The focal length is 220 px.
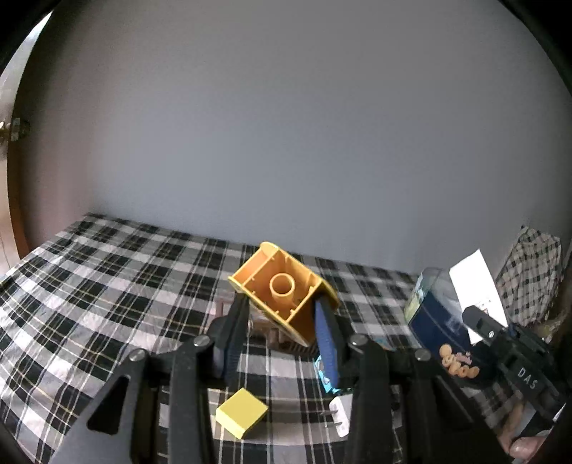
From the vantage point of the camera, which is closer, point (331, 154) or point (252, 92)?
point (252, 92)

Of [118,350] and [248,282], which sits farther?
[118,350]

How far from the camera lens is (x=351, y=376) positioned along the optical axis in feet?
0.20

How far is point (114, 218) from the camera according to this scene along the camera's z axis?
35.2cm

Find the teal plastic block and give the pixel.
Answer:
(321, 374)

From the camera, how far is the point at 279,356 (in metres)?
0.20

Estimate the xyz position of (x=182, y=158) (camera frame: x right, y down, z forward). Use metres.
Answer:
(-0.170, -0.147, 0.334)

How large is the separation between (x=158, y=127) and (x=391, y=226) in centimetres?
49.0

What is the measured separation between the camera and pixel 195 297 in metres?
0.24

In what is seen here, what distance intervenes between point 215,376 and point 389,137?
431mm

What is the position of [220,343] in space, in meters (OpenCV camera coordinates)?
(-0.023, 0.038, 0.075)

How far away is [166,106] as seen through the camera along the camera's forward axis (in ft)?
0.96

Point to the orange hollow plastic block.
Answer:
[284,291]

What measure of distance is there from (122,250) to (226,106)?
11.23 inches

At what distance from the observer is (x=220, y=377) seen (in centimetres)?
6.4

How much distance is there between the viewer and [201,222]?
0.38 m

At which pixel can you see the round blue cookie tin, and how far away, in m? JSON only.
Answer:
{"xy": [438, 330], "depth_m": 0.218}

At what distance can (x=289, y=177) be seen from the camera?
36.4cm

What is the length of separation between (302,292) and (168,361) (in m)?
0.08

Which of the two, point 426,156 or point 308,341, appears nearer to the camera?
point 308,341
